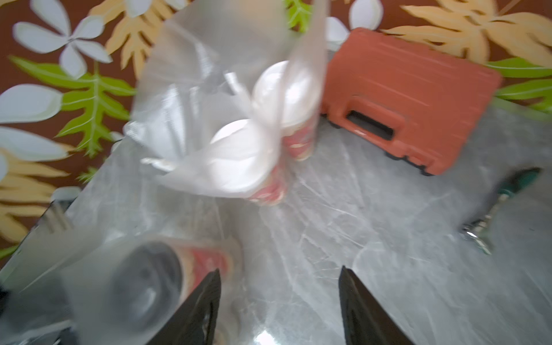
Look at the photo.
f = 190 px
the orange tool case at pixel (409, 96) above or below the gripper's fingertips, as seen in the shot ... above
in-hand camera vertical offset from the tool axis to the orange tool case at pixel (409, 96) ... 0.048 m up
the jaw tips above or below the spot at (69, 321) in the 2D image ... above
